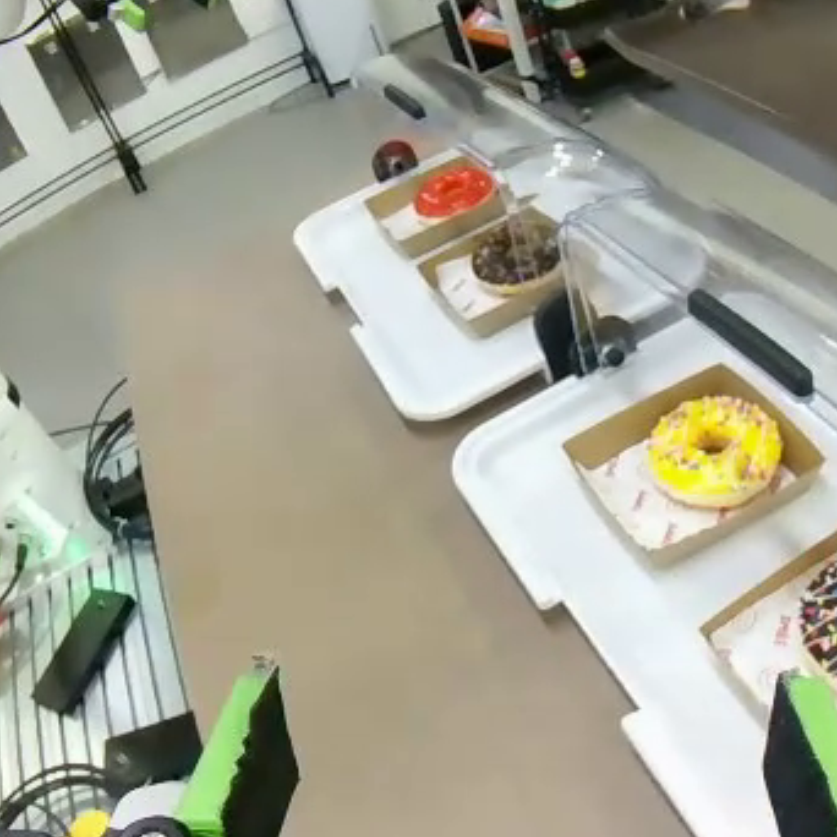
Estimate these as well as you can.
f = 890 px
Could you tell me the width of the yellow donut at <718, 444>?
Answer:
The yellow donut at <718, 444>: about 9 centimeters.
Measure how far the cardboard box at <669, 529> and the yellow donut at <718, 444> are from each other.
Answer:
Approximately 8 centimeters.
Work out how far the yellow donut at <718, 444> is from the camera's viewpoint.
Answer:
It's 62 centimeters away.
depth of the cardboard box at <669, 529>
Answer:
The depth is 59 centimeters.
